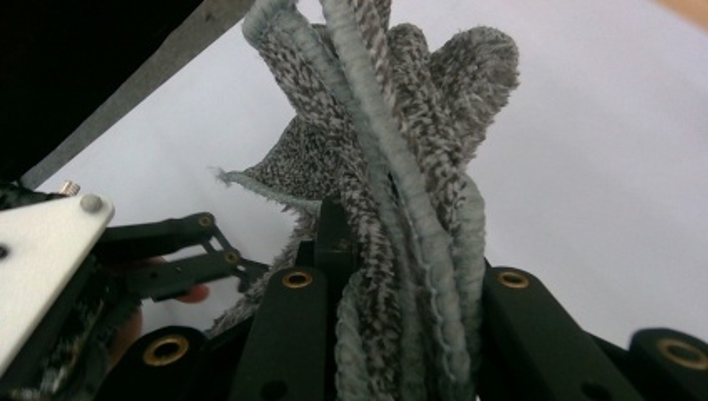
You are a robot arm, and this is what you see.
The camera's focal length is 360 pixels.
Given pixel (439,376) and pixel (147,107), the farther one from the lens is pixel (147,107).
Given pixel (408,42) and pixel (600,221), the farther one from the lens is pixel (600,221).
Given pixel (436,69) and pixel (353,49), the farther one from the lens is pixel (436,69).
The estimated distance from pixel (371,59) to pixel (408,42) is 1.8 cm.
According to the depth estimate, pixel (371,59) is 8.0 cm from the camera.
